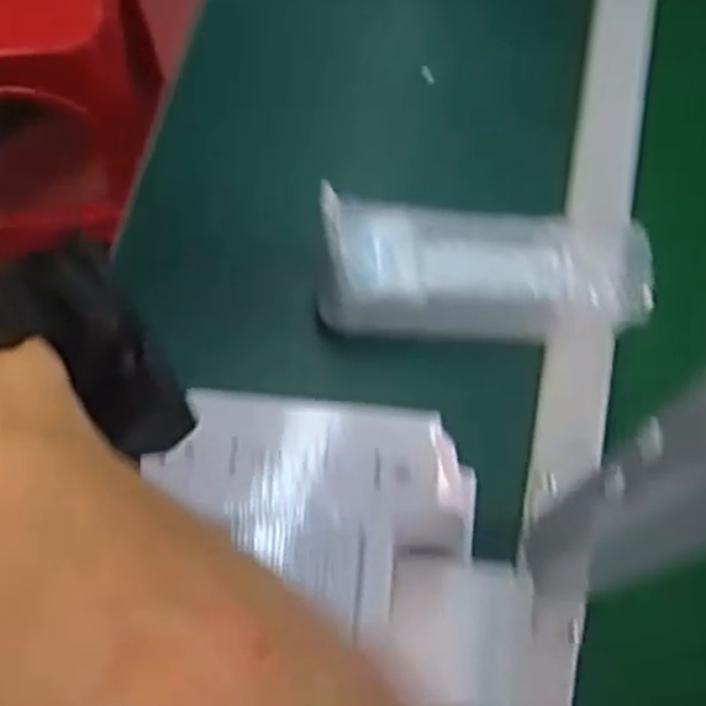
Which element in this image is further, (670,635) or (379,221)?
(670,635)

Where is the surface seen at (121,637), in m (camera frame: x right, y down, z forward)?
(-0.045, 0.055, 0.183)

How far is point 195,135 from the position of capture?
0.89 m

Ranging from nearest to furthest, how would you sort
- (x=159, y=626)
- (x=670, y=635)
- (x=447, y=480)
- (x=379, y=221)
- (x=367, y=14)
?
(x=159, y=626) < (x=447, y=480) < (x=379, y=221) < (x=670, y=635) < (x=367, y=14)

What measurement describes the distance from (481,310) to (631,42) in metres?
0.35

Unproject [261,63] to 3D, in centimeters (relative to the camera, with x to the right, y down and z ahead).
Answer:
(-8.4, -26.6, 85.5)

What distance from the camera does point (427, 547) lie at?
1.647 feet

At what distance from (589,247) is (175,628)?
444mm

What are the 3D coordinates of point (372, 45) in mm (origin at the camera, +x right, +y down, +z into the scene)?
(17, -275, 837)

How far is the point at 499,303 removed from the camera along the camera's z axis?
0.59 metres

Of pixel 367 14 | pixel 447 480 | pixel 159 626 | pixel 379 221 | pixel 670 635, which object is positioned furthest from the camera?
pixel 367 14

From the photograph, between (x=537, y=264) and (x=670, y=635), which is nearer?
(x=537, y=264)

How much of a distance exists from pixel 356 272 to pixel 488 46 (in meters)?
0.36

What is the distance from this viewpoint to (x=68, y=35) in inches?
43.92

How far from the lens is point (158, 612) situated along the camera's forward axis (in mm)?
188

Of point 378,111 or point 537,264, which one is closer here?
point 537,264

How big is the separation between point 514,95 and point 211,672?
735 millimetres

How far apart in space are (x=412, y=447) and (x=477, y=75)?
442mm

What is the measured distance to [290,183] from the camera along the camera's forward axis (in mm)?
876

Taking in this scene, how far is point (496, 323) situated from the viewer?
0.60 m

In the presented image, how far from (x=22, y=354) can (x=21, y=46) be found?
98.8cm

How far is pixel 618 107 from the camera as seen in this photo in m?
0.82

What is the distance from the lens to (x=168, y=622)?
0.614 feet
